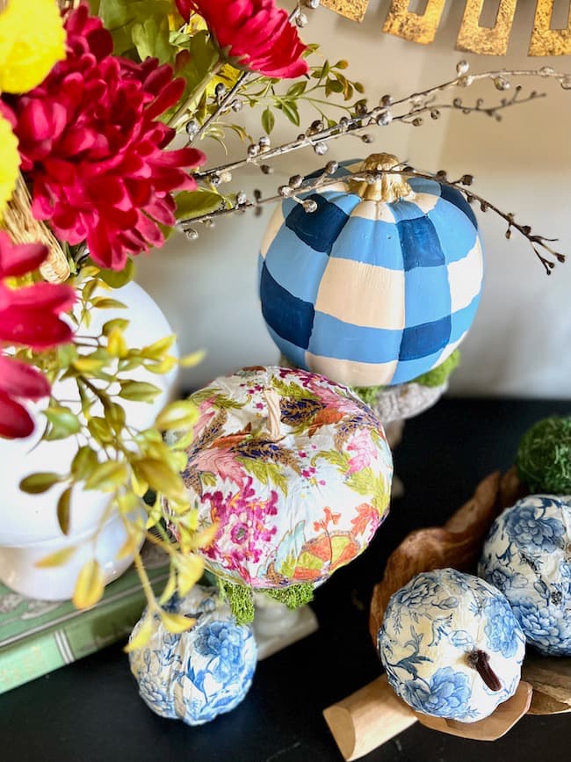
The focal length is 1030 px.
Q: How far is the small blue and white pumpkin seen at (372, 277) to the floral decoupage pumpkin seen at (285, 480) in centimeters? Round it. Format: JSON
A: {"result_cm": 16}
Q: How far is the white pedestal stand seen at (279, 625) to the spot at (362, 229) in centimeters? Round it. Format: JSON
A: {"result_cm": 33}
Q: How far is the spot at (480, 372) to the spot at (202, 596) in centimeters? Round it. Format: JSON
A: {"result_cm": 43}
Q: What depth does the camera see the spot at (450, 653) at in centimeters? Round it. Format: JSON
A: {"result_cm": 67}
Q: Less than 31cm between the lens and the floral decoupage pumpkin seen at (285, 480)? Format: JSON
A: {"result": false}
